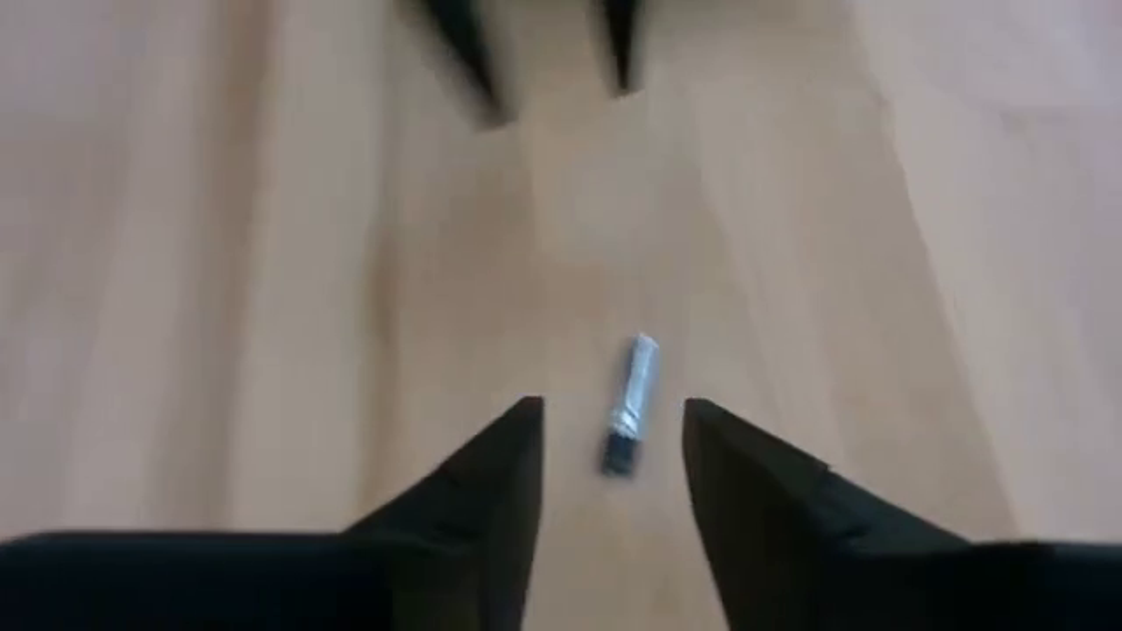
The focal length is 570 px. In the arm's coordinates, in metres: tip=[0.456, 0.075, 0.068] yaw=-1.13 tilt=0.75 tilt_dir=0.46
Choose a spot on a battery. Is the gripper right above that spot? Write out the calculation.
Battery: at (633, 404)
Spot straight below the gripper: (604, 466)
Error right in the picture ≈ 0.010 m
Error up in the picture ≈ 0.019 m
Picture right, in the arm's axes = (cos(yaw), sin(yaw)) = (cos(-1.13), sin(-1.13)) = (0.427, -0.904)
Picture up, in the arm's axes = (-sin(yaw), cos(yaw)) = (0.904, 0.427)
Move = error right × picture right + error up × picture up = 0.010 × (0.427, -0.904) + 0.019 × (0.904, 0.427) = (0.021, -0.001) m
New position = tip + move = (0.456, 0.075) + (0.021, -0.001) = (0.477, 0.074) m
Distance to move = √(0.021² + (-0.001)²) = 0.021 m
Lined up (within 0.02 m)? 0.021 ≥ 0.02, so no
